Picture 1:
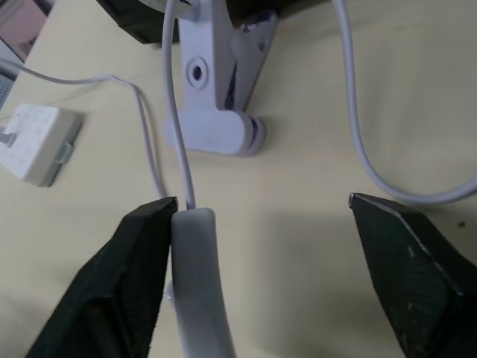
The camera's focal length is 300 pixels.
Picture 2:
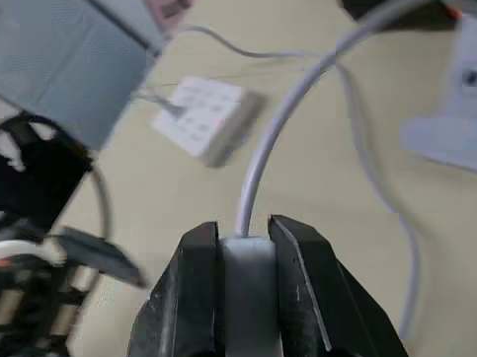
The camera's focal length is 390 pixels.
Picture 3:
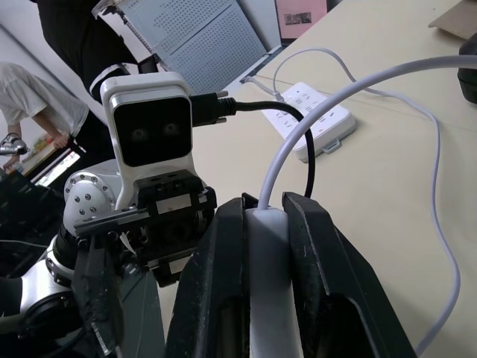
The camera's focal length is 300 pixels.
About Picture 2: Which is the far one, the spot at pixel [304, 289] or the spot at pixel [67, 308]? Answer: the spot at pixel [67, 308]
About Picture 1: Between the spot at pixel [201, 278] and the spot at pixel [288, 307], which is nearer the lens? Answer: the spot at pixel [201, 278]
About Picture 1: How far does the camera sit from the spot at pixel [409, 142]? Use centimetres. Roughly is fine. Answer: 13 centimetres
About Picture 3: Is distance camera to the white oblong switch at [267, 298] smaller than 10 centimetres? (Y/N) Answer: Y
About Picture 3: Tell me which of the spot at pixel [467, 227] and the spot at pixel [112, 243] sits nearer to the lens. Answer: the spot at pixel [112, 243]
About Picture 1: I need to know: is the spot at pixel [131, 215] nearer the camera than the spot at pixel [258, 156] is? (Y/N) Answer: Y
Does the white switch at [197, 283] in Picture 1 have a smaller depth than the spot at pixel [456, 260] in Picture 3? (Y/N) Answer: Y
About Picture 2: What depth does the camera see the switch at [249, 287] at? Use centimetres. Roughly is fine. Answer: 8 centimetres
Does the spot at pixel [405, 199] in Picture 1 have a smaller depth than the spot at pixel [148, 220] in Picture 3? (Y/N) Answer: Y
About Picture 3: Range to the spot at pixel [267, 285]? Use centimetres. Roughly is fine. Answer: 8 centimetres
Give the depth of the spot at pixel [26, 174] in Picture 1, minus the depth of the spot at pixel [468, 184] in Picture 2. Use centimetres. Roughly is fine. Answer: 7 centimetres
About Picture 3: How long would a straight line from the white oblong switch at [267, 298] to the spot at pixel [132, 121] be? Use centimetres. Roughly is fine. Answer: 11 centimetres
